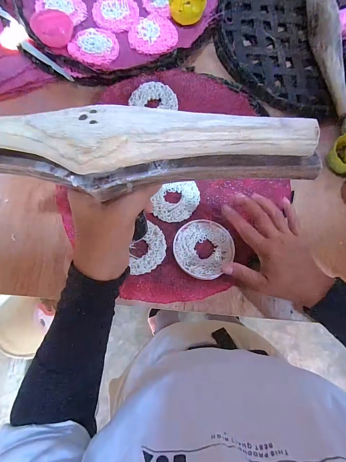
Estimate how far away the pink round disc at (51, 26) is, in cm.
39.8
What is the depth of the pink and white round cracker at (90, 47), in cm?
40.6
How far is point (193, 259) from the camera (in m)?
0.36
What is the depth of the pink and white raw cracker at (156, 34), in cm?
41.4
